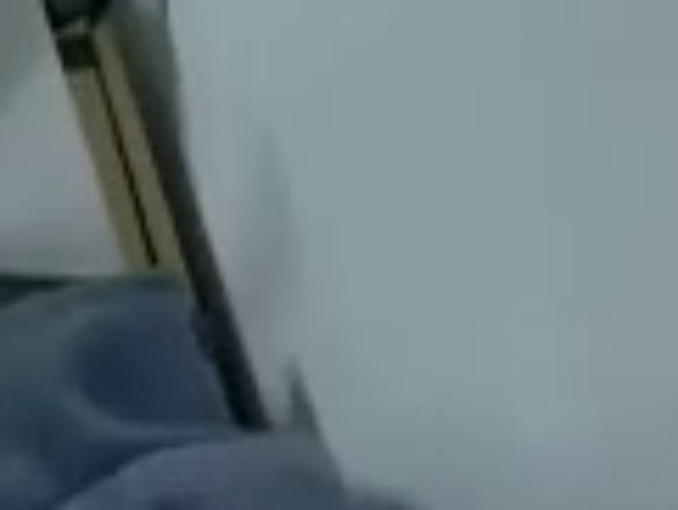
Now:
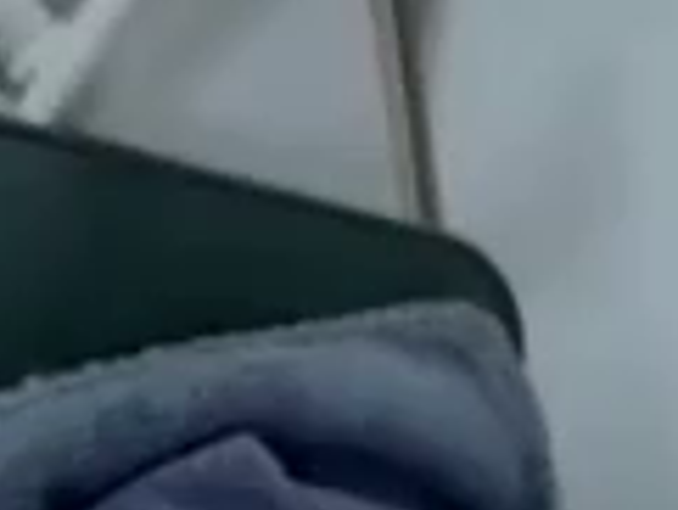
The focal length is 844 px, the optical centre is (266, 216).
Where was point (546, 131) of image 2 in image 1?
[254, 190]
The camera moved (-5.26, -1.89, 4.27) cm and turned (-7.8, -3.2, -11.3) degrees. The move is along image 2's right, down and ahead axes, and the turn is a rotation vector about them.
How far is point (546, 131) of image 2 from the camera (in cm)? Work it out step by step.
Match in image 1: (254, 190)
Lens distortion: too large to triangulate
Depth ~ 19.8 cm
